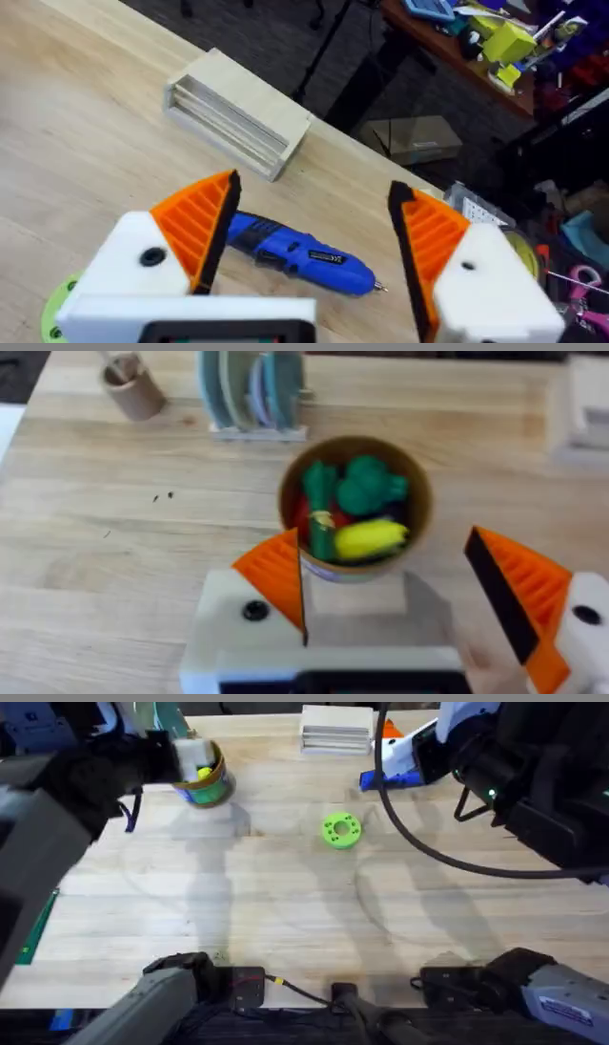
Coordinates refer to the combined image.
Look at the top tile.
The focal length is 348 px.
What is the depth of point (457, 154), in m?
2.28
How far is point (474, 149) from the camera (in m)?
2.40
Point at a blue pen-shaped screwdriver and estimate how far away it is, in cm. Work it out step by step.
Pixel: (300, 252)
Edges: (296, 277), (311, 236)
Span in pixels = sqrt((311 - 296)^2 + (277 - 236)^2) = 44 px
Physical span: about 5.1 cm
Distance from the camera = focal length * physical span / span in pixels = 348 * 5.1 / 44 = 40.3 cm
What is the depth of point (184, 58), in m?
0.55
